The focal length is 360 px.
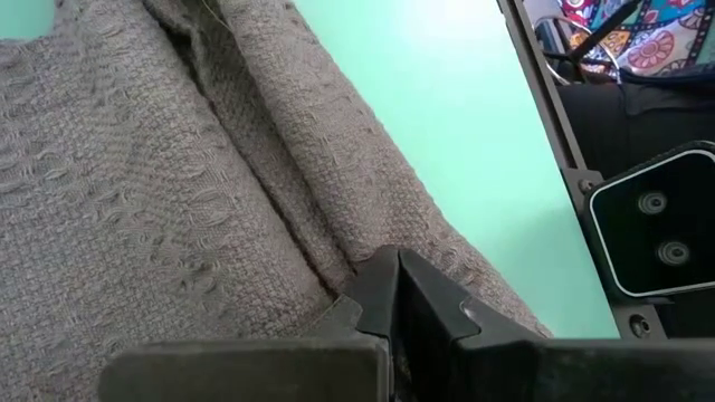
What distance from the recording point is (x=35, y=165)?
11.8 cm

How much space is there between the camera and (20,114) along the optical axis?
12.1 centimetres

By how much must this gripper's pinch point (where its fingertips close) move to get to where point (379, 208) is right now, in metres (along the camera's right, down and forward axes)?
(-0.004, -0.018, 0.015)

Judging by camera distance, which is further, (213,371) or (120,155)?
(120,155)

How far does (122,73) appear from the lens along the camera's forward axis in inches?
5.01

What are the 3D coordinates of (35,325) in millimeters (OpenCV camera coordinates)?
(-97, 36, 107)

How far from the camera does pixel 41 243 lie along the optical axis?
114 millimetres

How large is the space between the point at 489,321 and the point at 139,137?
123 millimetres

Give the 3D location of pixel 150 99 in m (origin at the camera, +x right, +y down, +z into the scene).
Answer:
(-0.074, -0.037, 0.126)

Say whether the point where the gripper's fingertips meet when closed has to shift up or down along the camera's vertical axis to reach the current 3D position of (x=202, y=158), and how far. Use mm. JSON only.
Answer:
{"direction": "up", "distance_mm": 36}

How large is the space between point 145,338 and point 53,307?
0.095ft

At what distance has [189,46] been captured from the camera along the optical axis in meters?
0.142

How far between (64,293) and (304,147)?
0.088 metres

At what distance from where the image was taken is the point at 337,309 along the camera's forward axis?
0.225 ft

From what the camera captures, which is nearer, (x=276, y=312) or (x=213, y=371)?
(x=213, y=371)

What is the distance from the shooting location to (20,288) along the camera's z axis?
10.9cm

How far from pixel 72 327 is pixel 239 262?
5.3 cm

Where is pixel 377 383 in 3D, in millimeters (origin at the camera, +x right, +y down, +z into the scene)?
(2, 18, 37)

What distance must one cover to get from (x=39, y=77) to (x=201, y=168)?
0.067m

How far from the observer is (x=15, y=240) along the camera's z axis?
112mm

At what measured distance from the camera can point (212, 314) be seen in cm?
11.6

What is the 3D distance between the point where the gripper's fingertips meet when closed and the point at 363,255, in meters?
0.015

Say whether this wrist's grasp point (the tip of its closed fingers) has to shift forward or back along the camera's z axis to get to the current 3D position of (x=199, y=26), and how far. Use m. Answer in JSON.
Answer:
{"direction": "forward", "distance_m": 0.030}

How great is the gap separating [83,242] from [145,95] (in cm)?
5.4
